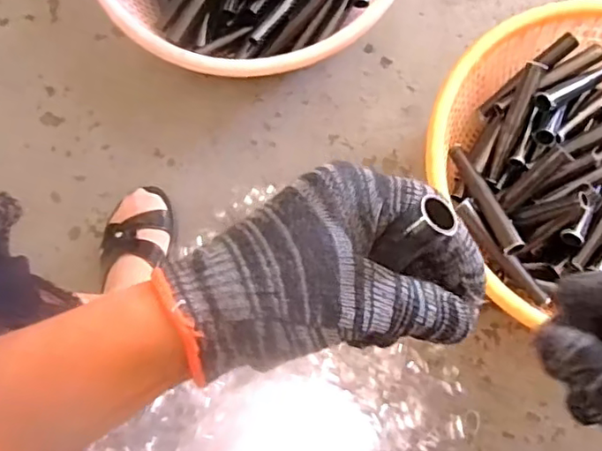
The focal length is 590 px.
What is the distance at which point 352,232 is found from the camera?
9.36 inches

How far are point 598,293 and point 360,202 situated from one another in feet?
0.373

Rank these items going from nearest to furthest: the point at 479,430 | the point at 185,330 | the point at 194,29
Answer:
the point at 185,330
the point at 479,430
the point at 194,29

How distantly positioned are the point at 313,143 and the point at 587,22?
37.1cm

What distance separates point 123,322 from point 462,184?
571 millimetres

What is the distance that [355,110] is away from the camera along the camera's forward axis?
0.792 m

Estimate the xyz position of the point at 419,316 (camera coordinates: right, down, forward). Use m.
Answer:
(0.048, 0.037, 0.240)

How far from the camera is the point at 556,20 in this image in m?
0.687

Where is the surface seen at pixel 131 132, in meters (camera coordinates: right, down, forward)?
(-0.229, -0.127, 0.813)

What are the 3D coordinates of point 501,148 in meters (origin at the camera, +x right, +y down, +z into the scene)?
(0.244, -0.093, 0.701)

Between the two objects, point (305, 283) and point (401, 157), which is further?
point (401, 157)

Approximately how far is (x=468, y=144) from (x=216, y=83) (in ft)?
1.143

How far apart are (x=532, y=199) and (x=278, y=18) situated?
1.293 feet

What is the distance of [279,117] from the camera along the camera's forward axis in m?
0.795

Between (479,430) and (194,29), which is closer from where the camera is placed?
(479,430)

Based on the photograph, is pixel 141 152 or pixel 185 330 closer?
pixel 185 330

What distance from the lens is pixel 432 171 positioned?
2.100 feet

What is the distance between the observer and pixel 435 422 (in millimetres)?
687

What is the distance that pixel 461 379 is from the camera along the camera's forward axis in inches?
27.68

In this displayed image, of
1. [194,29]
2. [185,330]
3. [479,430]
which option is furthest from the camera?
[194,29]

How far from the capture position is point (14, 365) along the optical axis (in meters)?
0.230

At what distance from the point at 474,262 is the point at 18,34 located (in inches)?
31.65

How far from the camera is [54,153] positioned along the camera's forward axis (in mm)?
798
